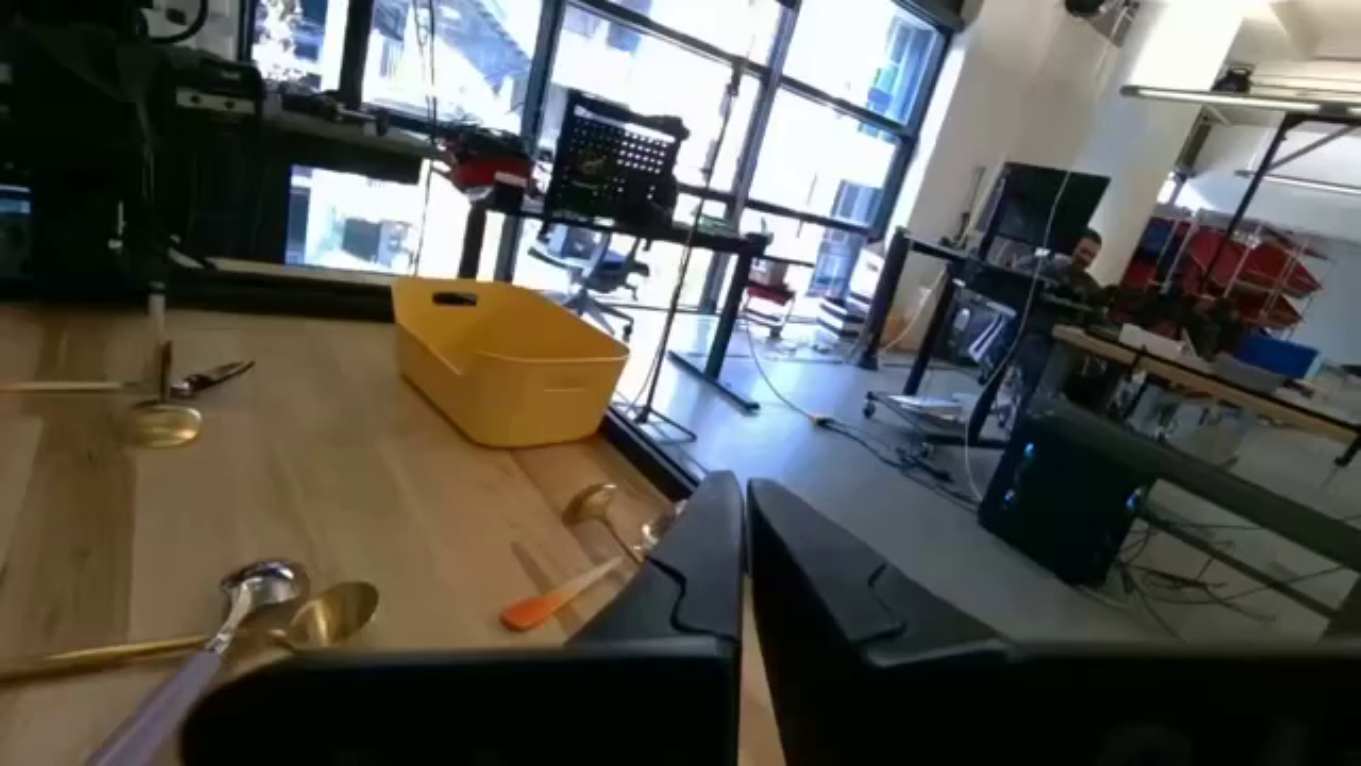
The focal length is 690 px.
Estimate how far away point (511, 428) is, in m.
0.52
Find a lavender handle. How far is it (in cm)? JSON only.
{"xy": [143, 733], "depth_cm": 24.6}
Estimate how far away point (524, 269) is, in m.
3.79
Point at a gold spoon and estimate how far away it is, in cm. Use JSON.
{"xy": [332, 615], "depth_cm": 30.5}
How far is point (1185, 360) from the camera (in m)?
2.49
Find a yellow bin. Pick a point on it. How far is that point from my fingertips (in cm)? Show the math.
Where the fingertips would meet: pixel (760, 501), depth: about 10.9 cm
Yellow bin: pixel (513, 364), depth: about 49.2 cm
Forward = object depth - fingertip depth = 49.2 - 10.9 = 38.3 cm
Right of the fingertips: about -13.9 cm
Down from the fingertips: about -3.2 cm
Straight-line distance = sqrt(forward^2 + right^2 + down^2) = sqrt(38.3^2 + (-13.9)^2 + (-3.2)^2) = 40.9 cm
